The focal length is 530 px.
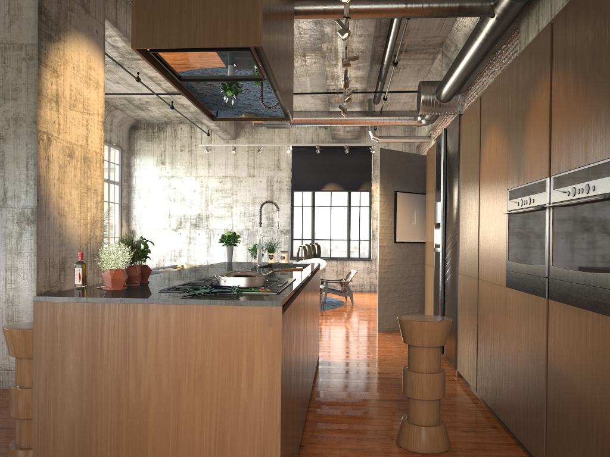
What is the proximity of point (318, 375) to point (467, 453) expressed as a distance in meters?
2.43

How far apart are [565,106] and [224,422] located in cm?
268

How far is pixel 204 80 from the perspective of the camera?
126 inches

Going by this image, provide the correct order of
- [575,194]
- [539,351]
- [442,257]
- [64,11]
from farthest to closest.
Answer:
[442,257] > [64,11] > [539,351] > [575,194]

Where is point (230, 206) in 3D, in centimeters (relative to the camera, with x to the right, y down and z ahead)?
(-232, -121, 1651)

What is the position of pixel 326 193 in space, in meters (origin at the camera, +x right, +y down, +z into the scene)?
(0.66, -1.61, 16.41)

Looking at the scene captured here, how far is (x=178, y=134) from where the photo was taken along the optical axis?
1661 centimetres

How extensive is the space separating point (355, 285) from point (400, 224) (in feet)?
23.8

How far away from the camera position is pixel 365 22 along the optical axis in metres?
7.52

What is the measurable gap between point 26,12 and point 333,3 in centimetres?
333

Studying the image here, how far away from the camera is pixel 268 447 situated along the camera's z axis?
8.38 ft

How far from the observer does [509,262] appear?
4.24 metres

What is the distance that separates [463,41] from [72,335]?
8702 mm

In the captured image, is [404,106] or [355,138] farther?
[355,138]

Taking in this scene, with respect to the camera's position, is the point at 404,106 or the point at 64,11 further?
the point at 404,106

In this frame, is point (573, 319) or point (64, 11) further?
point (64, 11)

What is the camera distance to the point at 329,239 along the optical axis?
1640 centimetres

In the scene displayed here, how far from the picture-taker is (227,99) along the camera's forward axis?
3663mm

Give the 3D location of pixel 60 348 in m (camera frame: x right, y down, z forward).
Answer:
(-1.21, 0.51, 2.62)

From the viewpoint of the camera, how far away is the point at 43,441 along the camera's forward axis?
8.64ft

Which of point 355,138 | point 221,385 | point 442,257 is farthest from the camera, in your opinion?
point 355,138

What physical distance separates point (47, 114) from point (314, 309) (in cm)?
348

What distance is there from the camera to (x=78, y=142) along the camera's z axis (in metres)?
6.19
